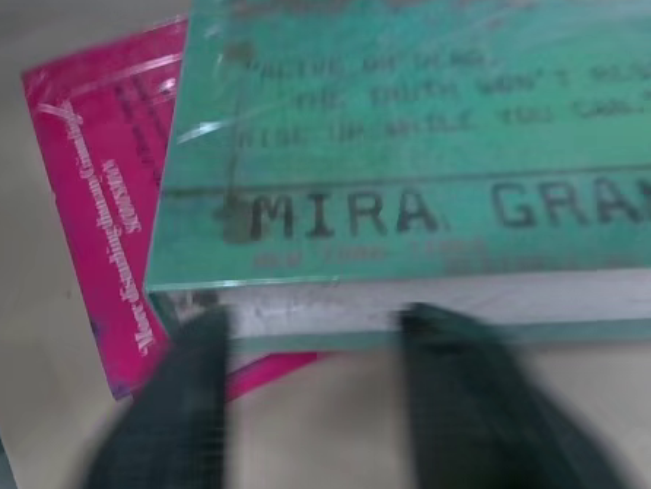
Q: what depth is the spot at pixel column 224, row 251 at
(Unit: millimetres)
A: 133mm
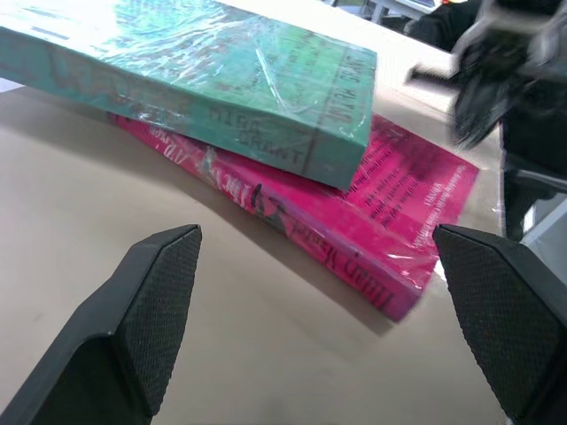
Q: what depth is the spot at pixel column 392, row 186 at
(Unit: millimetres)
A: 223mm
